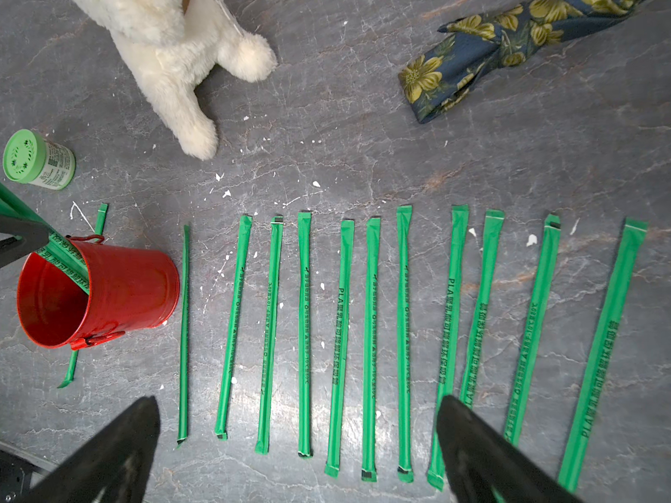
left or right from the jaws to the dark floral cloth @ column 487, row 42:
right
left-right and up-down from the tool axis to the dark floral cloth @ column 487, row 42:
right 0.161 m, up 0.124 m
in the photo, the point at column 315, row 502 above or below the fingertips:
below
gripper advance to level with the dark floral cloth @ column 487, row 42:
0.240 m
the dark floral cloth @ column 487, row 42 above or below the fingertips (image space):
above
